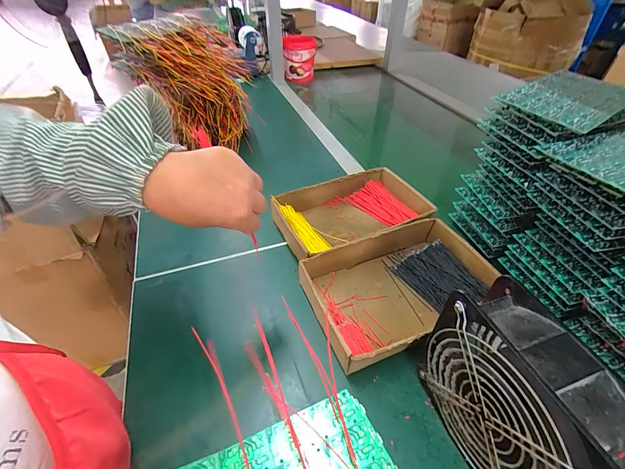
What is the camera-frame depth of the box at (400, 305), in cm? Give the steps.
Opposite edges: (332, 349), (494, 267)
Actual span across the line of sight ~ 23.7 cm
Span in pixels = sqrt((494 - 332)**2 + (349 - 267)**2) = 182 px
Focal length ~ 320 px
Distance = focal length * actual span / span in pixels = 320 * 23.7 / 182 = 41.7 cm
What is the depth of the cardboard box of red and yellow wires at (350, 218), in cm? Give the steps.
Opposite edges: (280, 233), (415, 189)
Actual span across the line of sight ~ 23.1 cm
Span in pixels = sqrt((415 - 280)**2 + (233 - 189)**2) = 142 px
Distance = focal length * actual span / span in pixels = 320 * 23.1 / 142 = 52.1 cm
